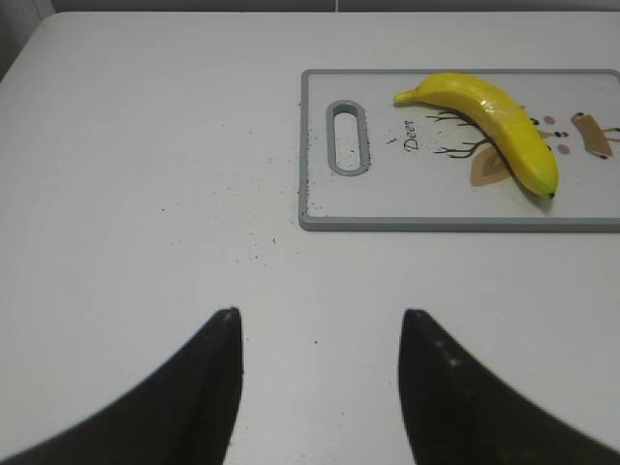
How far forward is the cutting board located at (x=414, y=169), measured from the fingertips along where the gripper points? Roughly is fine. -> 13 in
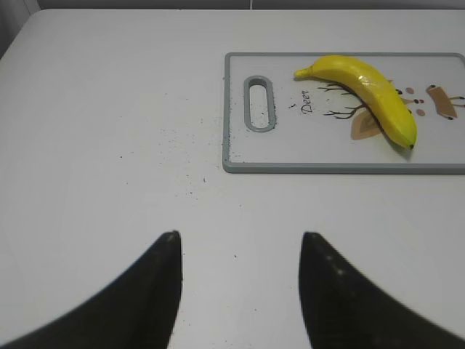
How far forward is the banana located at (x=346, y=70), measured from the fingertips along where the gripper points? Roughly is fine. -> 15 in
